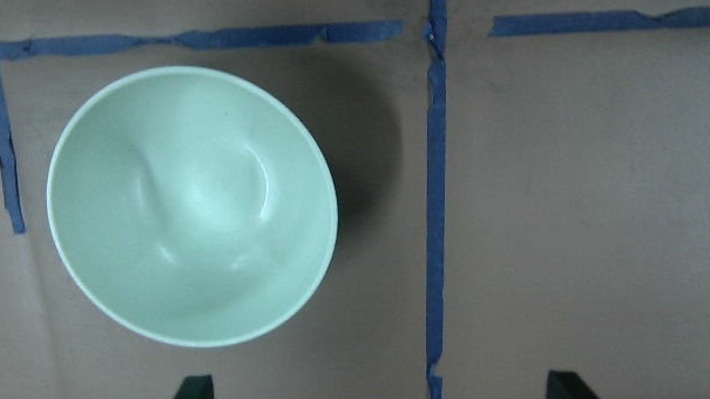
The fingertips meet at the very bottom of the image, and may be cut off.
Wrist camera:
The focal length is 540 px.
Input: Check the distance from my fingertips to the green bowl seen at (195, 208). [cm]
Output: 17.5 centimetres.
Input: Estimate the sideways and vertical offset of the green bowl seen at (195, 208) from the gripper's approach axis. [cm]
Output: 9.1 centimetres left, 3.5 centimetres up.
